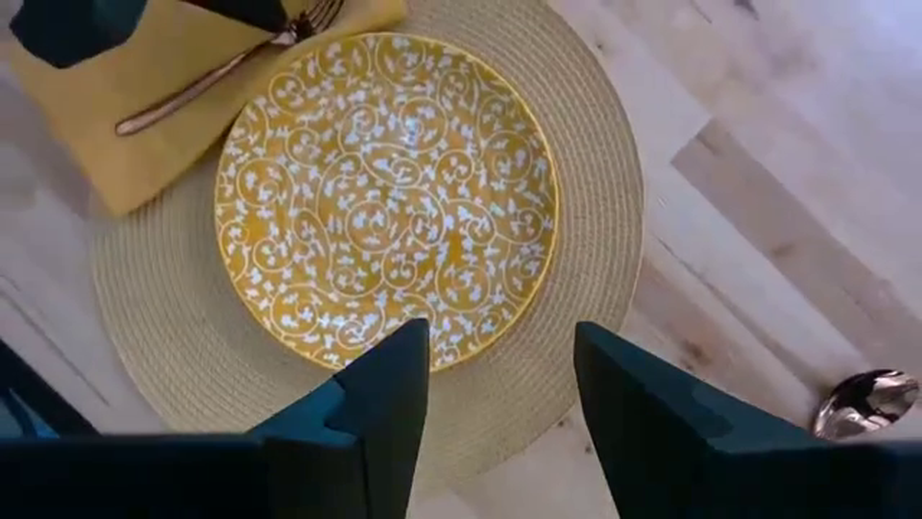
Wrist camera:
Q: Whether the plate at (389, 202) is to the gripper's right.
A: no
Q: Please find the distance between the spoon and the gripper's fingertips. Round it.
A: ~0.35m
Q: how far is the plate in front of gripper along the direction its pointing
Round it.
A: ~0.21m
